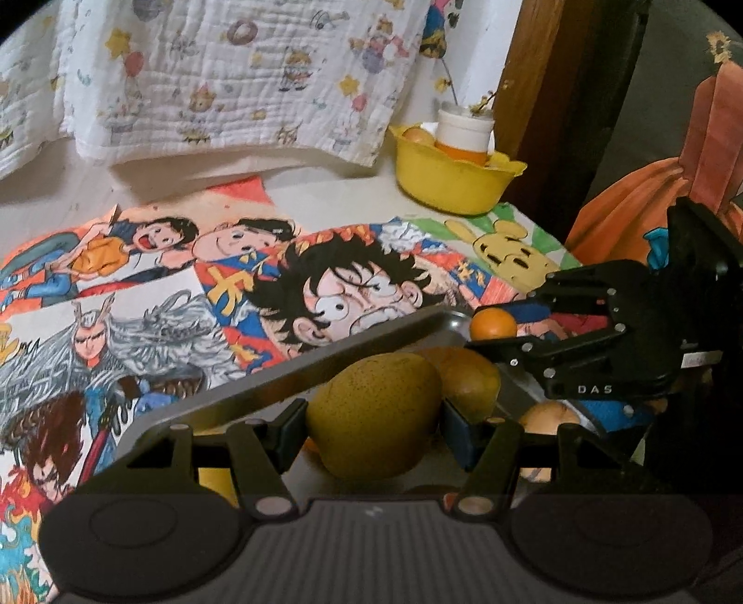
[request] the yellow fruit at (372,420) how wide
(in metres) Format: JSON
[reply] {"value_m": 0.054}
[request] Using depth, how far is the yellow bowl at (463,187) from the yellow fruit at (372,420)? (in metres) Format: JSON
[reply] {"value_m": 0.404}
